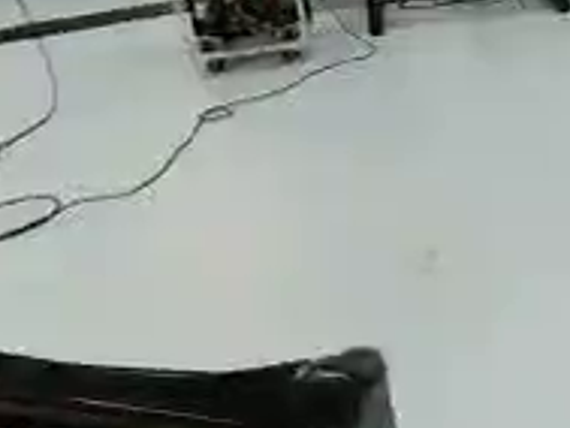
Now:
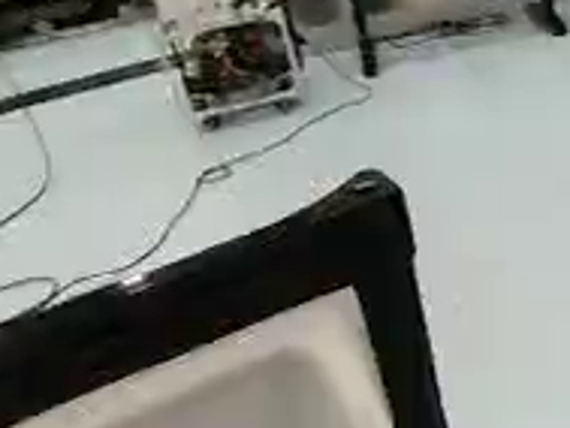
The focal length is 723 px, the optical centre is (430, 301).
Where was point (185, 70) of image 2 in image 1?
[195, 13]
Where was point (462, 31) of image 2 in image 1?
[470, 0]
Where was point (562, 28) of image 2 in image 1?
[568, 5]
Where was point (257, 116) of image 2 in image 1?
[262, 63]
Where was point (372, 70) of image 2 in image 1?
[378, 29]
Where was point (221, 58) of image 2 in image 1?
[231, 4]
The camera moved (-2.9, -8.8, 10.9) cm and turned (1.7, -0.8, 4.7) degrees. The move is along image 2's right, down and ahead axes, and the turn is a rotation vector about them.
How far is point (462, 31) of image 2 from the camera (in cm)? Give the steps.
In image 1: (470, 0)
Lens distortion: small
Corrected for the turn = (470, 0) rotated by (-1.7, 0.8, -4.7) degrees = (456, 22)
Shift in y = 22 - 31 = -9 px, too small to triangulate
Estimated depth ≈ 360.1 cm
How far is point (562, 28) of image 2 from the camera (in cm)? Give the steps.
In image 1: (568, 5)
Lens distortion: small
Corrected for the turn = (568, 5) rotated by (-1.7, 0.8, -4.7) degrees = (553, 18)
Shift in y = 18 - 28 = -10 px
Pixels from centre = 18 - 301 = -283 px
Depth = (focal length · move down - pixels from centre · move ahead) / shift = (723 · (-8.8) - (-283) · 10.9) / (-10) = (-6362.4 - (-3084.7)) / (-10) = -3277.7 / (-10) = 327.8 cm
